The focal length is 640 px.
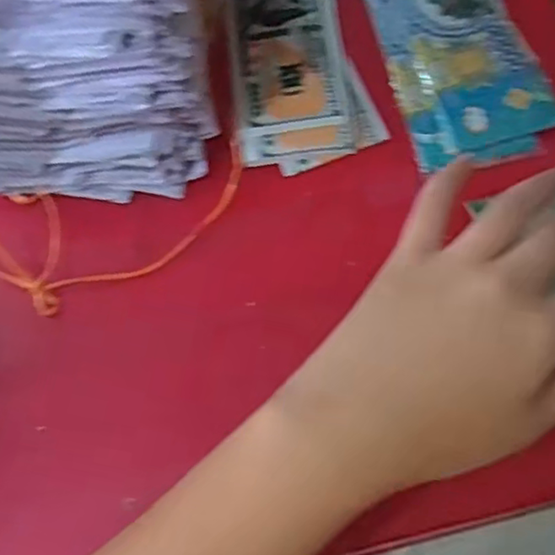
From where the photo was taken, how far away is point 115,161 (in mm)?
344

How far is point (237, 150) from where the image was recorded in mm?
359

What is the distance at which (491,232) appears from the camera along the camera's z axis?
0.256 m

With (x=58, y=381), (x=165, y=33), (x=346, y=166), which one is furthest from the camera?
(x=346, y=166)

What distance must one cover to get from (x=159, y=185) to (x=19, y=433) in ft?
0.477

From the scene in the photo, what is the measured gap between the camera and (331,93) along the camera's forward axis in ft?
1.201

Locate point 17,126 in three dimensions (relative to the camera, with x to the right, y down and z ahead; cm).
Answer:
(-13.1, -7.6, 32.6)

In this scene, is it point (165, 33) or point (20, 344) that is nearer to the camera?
point (165, 33)

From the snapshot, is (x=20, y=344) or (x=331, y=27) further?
(x=331, y=27)

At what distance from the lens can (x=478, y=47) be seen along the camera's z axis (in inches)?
14.49

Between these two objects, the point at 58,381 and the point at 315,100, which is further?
the point at 315,100

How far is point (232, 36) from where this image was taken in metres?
0.386

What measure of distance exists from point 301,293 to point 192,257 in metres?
0.063

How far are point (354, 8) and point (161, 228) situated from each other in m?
0.180

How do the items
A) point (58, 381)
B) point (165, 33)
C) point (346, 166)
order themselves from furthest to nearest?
point (346, 166), point (58, 381), point (165, 33)

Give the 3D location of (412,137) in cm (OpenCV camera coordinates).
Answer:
(7.6, -7.9, 36.0)

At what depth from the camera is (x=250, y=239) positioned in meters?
0.351

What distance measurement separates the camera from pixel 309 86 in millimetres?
367

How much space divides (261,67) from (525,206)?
183mm

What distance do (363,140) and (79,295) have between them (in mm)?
177

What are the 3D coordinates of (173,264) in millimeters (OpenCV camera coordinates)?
(-56, -7, 348)

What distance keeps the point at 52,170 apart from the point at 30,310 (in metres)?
0.077

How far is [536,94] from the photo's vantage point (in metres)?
0.355
